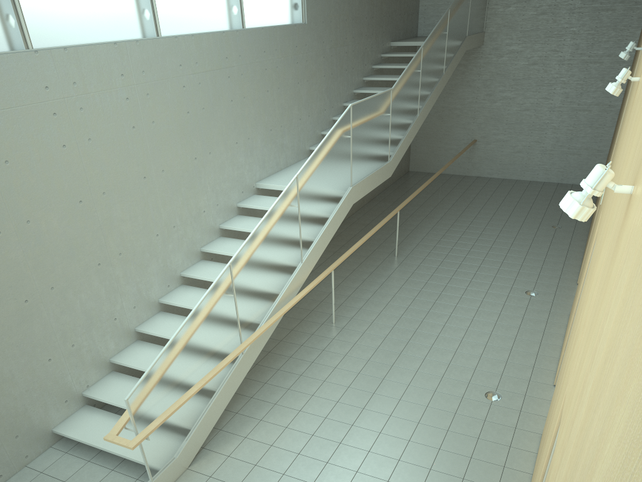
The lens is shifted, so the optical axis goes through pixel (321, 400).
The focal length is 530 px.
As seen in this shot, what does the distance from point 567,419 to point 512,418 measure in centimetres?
385

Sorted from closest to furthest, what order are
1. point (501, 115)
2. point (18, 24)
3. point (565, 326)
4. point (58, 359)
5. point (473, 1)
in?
point (18, 24)
point (58, 359)
point (565, 326)
point (473, 1)
point (501, 115)

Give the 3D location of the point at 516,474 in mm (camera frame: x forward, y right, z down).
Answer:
(5130, 1887, 714)

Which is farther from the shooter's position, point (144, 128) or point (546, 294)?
point (546, 294)

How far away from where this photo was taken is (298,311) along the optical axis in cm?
801

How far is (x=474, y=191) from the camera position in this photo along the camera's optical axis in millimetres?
12626

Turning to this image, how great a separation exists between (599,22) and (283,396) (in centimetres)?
1103

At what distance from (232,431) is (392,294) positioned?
3879mm

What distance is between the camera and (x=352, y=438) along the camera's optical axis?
564 cm

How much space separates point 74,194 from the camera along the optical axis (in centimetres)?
524

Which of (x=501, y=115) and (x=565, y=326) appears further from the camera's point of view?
(x=501, y=115)

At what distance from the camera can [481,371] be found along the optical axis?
656 cm

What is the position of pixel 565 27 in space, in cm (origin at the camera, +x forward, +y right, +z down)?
(1131, 519, -791)

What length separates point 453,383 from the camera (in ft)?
20.9

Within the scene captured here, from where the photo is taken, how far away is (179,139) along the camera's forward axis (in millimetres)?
6346

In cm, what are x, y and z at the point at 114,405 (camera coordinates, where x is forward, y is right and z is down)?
(575, -223, 5)

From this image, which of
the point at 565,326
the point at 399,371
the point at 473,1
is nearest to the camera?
the point at 399,371

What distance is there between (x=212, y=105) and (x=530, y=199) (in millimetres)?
8071

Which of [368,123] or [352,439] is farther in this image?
[368,123]

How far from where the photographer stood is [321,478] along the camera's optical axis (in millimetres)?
5175

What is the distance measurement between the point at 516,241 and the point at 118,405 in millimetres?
7846

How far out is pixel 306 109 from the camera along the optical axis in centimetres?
880

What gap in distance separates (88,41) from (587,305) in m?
5.09
